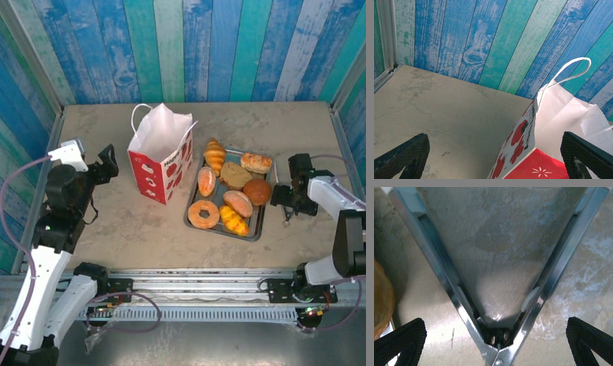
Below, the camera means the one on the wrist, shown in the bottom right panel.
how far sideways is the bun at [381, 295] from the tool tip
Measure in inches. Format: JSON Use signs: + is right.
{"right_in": -2.6}
